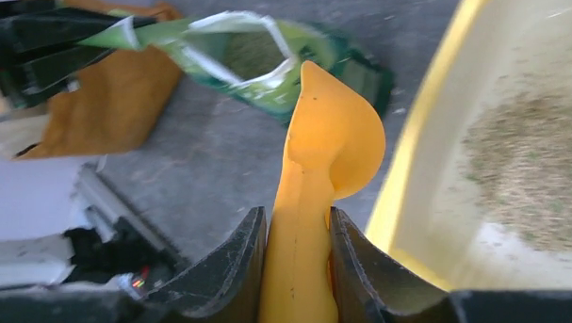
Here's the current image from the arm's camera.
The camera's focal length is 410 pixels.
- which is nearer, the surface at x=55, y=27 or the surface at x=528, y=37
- the surface at x=55, y=27
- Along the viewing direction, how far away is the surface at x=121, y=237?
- 78.5 centimetres
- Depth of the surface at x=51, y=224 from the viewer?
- 96.6 centimetres
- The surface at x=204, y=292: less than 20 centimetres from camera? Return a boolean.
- true
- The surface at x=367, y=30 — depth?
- 51.3 centimetres
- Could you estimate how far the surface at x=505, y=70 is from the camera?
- 40.4 centimetres
